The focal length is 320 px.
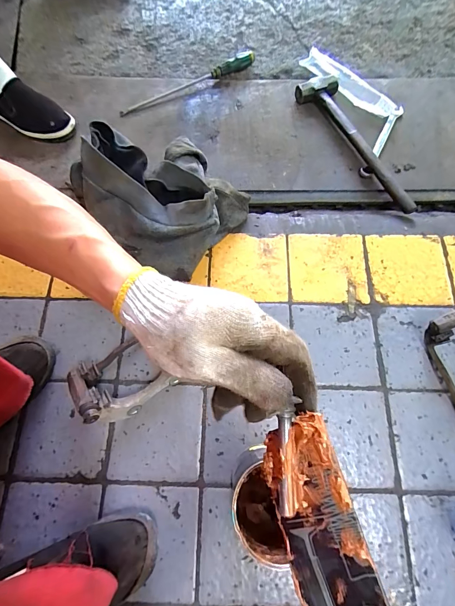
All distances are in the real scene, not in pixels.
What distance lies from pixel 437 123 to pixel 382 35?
0.326m

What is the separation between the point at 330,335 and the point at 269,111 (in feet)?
1.970

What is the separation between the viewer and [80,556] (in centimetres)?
41.6

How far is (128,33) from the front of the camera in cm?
91.0

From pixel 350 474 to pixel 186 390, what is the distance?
294mm

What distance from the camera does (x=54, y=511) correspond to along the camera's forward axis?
0.494 metres

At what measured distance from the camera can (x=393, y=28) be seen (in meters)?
0.885

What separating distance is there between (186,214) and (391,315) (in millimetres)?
420

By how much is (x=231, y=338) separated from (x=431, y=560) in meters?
0.516

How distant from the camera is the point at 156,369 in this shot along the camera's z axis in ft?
1.841

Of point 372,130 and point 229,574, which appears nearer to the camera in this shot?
point 229,574

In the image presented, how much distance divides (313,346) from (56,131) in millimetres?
750

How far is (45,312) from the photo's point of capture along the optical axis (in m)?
0.601

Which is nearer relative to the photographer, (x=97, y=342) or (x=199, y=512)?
(x=199, y=512)

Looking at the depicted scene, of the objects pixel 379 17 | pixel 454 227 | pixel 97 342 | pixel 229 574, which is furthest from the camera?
pixel 379 17

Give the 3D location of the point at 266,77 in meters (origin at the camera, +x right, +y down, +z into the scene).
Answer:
(0.105, -0.602, 0.851)

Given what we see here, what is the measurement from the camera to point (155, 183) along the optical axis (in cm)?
60.8

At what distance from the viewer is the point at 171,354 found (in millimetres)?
226

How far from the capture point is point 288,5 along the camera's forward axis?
934 millimetres

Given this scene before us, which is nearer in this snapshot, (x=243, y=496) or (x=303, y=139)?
(x=243, y=496)

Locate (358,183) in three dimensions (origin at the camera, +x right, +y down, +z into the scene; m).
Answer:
(0.299, -0.272, 0.727)

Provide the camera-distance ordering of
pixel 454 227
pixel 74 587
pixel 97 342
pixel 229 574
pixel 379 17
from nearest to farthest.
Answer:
1. pixel 74 587
2. pixel 229 574
3. pixel 97 342
4. pixel 454 227
5. pixel 379 17

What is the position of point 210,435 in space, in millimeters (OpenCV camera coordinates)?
(-28, 218, 523)
